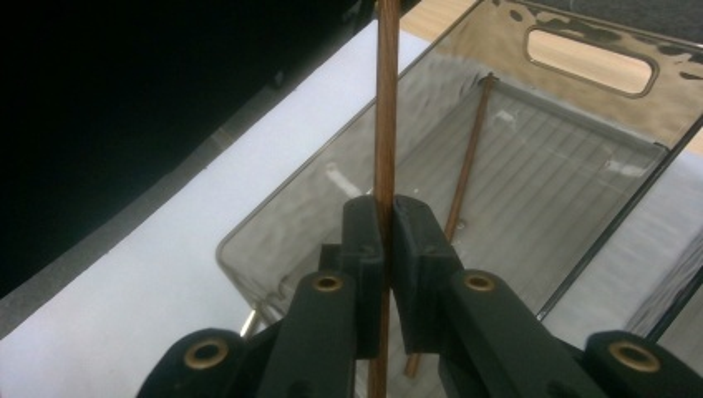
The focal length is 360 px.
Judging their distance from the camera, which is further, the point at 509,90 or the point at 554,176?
the point at 509,90

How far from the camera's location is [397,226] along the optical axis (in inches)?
3.31

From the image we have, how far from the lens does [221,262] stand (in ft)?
0.696

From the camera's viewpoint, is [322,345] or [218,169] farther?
[218,169]

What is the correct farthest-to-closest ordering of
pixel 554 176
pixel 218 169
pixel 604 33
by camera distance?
pixel 218 169
pixel 554 176
pixel 604 33

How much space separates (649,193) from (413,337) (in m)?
0.241

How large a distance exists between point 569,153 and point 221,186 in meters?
0.296

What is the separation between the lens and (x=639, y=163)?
23.9 centimetres

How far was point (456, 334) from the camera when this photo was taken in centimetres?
6.4

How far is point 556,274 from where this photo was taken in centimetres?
22.2

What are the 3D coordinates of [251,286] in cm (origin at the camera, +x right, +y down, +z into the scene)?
(-6.1, 5.4, 22.1)

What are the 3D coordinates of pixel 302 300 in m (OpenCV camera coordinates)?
(-0.008, 0.017, 0.061)

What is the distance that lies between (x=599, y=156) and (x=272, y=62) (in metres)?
0.897

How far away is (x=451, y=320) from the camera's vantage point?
6.4cm

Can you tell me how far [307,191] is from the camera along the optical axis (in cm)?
24.6

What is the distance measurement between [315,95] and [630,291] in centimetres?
30.5

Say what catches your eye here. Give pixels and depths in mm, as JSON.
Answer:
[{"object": "bin floor", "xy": [579, 166], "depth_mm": 251}]

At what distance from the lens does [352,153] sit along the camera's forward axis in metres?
0.257
